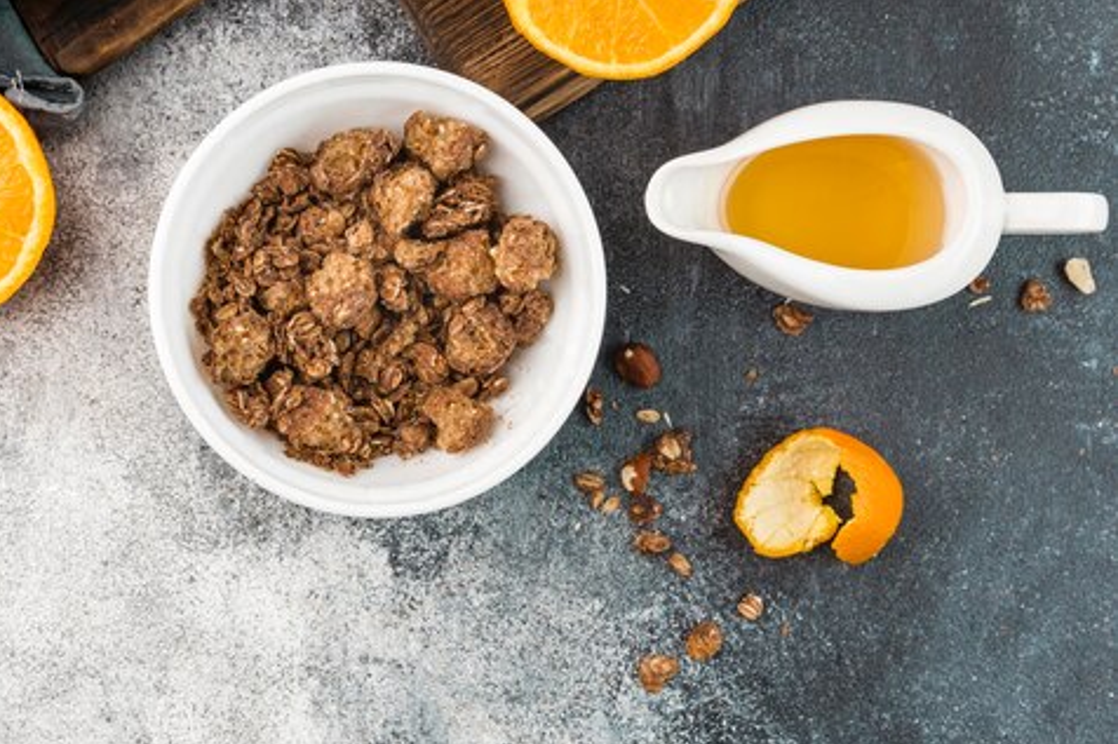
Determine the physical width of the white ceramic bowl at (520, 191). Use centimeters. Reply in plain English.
Measured across, the white ceramic bowl at (520, 191) comes to 13.6 centimeters.
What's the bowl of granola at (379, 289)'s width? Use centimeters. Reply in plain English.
The bowl of granola at (379, 289) measures 13.5 centimeters across.
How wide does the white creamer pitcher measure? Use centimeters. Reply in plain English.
To fit around the white creamer pitcher, the fingers should spread 5.8 centimeters.
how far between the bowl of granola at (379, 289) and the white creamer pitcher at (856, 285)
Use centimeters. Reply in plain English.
The bowl of granola at (379, 289) and the white creamer pitcher at (856, 285) sit about 14.0 centimeters from each other.
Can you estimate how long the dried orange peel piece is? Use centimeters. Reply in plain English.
The physical length of the dried orange peel piece comes to roughly 5.3 centimeters.
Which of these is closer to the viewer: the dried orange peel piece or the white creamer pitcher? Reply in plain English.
Of the dried orange peel piece and the white creamer pitcher, the one in front from the camera's view is the white creamer pitcher.
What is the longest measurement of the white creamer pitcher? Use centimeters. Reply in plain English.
Based on the photo, the length of the white creamer pitcher is estimated at 13.0 centimeters.
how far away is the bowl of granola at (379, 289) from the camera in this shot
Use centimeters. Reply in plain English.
From the viewpoint of this photo, the bowl of granola at (379, 289) is 61.7 centimeters away.
